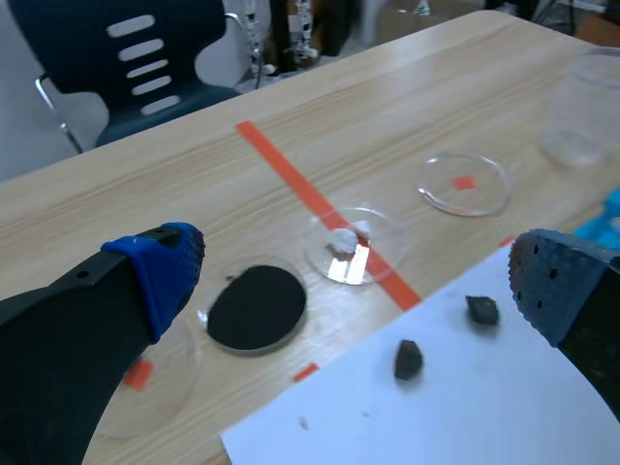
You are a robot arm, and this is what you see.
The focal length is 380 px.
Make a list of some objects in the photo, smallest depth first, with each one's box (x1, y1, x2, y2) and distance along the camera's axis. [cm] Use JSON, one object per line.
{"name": "blue plastic object", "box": [509, 230, 618, 347], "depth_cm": 9.3}
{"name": "blue plastic object", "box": [102, 223, 204, 343], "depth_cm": 10.0}
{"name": "white paper sheet", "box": [222, 248, 620, 465], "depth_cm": 26.2}
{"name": "dark stone", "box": [394, 340, 423, 381], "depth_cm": 26.4}
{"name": "red tape strip", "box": [294, 363, 319, 383], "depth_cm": 28.2}
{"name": "dark stone", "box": [466, 296, 499, 326], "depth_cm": 28.6}
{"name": "clear petri dish", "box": [97, 317, 201, 439], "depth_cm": 29.1}
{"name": "black round disc", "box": [206, 265, 306, 351], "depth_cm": 31.3}
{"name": "red tape strip", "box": [236, 121, 421, 311], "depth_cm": 31.6}
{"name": "clear petri dish", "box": [304, 206, 406, 285], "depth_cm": 34.1}
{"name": "white cotton piece", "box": [327, 229, 357, 254], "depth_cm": 34.1}
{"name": "white cotton piece", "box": [354, 220, 371, 239], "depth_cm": 35.4}
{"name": "clear petri dish", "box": [418, 153, 512, 217], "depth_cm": 40.0}
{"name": "clear plastic cup", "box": [541, 47, 620, 166], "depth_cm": 40.1}
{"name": "dark blue chair", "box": [9, 0, 243, 146], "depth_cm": 93.4}

